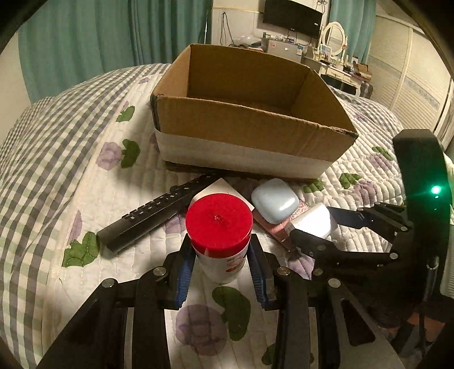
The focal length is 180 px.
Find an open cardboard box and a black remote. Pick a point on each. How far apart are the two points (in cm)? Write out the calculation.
Open cardboard box: pixel (250, 127), depth ≈ 14.3 cm
Black remote: pixel (159, 211), depth ≈ 14.8 cm
Difference across the image ≈ 10.9 cm
Depth difference = 14.8 − 14.3 = 0.5 cm
Straight-line distance = √(difference across the image² + depth difference²) = √(10.9² + 0.5²) = 10.9 cm
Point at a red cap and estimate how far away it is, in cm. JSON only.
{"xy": [219, 224], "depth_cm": 8.7}
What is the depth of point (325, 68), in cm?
126.1
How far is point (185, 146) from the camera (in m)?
0.169
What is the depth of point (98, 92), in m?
0.226
